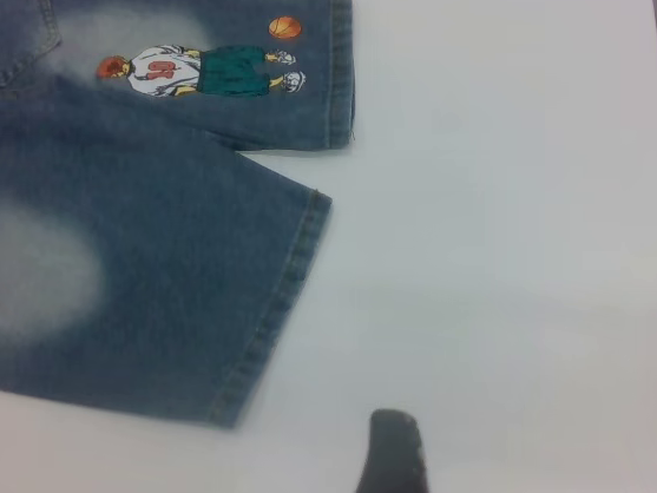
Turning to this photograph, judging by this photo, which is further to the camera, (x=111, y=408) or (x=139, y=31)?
(x=139, y=31)

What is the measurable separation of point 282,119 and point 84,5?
0.734 feet

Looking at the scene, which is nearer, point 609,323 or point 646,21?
point 609,323

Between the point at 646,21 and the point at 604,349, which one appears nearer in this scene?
the point at 604,349

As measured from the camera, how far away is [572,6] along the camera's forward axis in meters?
0.626

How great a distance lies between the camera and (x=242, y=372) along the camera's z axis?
435 millimetres

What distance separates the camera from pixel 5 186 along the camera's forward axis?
509mm

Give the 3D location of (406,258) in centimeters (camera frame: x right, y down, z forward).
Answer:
(5.2, 0.8, 48.2)

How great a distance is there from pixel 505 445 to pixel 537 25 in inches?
14.39

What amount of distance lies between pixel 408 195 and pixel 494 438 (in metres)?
0.181

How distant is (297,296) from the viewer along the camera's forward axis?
0.464 meters

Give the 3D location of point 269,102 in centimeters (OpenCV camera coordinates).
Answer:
(-4.6, -11.3, 56.3)

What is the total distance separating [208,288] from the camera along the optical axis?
0.465m

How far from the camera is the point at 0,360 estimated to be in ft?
1.444

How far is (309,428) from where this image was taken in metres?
0.418

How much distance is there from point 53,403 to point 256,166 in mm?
211

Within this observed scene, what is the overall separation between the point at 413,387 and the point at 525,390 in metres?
0.067

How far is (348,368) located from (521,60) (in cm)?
30.6

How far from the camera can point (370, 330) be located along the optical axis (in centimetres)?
45.2

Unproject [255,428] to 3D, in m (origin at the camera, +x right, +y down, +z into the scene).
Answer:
(-0.043, 0.107, 0.417)

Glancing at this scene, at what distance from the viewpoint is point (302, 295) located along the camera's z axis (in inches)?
18.30
